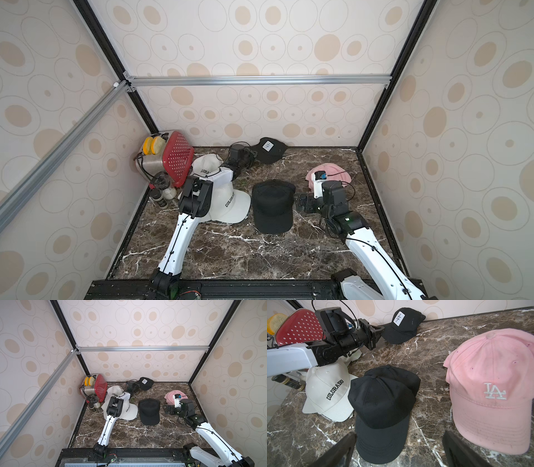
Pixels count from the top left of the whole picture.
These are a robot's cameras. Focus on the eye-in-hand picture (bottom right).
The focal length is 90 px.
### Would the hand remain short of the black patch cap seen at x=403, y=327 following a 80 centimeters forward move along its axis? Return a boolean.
False

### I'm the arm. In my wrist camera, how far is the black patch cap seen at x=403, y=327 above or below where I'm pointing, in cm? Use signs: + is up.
11

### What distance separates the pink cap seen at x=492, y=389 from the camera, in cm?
19

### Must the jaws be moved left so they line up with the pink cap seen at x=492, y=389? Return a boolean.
False

